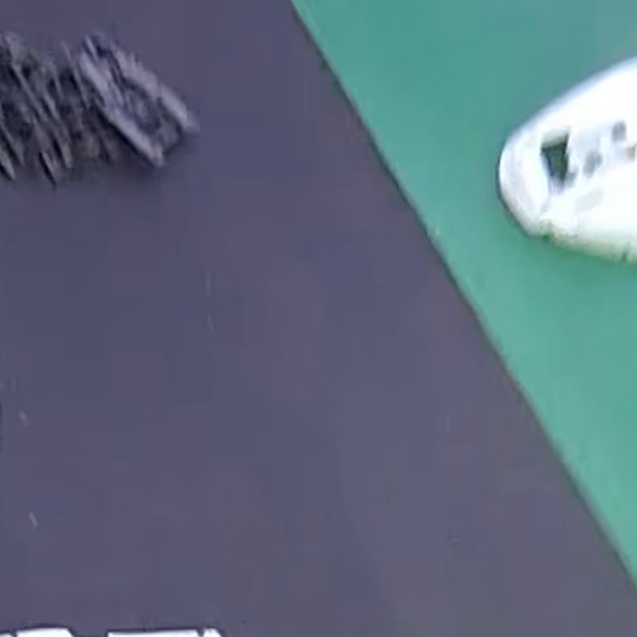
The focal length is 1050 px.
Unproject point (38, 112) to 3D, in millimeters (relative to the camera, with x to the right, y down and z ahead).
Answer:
(-102, -74, 374)

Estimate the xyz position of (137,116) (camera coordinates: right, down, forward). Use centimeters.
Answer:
(-6.5, -7.2, 37.4)

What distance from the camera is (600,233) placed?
15.28 inches

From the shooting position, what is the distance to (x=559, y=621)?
320 millimetres

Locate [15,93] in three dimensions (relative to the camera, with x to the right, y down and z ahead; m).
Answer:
(-0.111, -0.082, 0.375)

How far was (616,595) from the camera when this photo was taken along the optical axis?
12.63 inches

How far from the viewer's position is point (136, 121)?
1.229 ft

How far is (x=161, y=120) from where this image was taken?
374 millimetres

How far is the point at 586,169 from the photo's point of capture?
38.7 cm

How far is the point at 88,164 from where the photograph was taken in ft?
1.235

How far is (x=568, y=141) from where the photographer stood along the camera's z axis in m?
0.391

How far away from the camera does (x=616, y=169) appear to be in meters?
0.383
